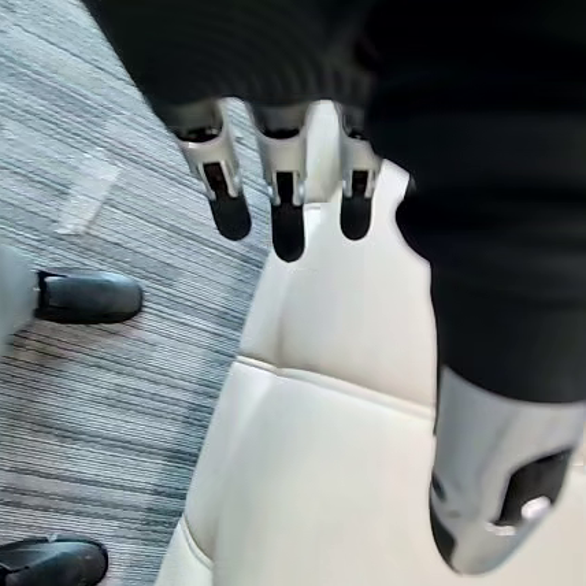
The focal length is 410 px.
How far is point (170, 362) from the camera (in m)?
0.584
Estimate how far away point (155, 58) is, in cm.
6.8
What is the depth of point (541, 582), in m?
0.310
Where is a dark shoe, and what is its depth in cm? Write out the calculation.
Pixel: (71, 295)
Opposite edges: (88, 270), (88, 323)
Size in pixels = 323 - 270 = 53 px
Physical size ~ 6.9 cm
Distance = focal length * physical size / size in pixels = 410 * 6.9 / 53 = 53.4 cm
